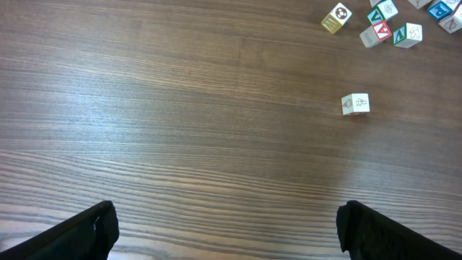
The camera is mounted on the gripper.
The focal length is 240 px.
What is the projected distance from the fingertips to the cube near [355, 102] along the approach direction? A rough figure will do.
Answer:
29 centimeters
How far must I translate sideways so my jaws align with the cube near [355, 102]? A rough figure will do.
Answer:
right 20 centimeters
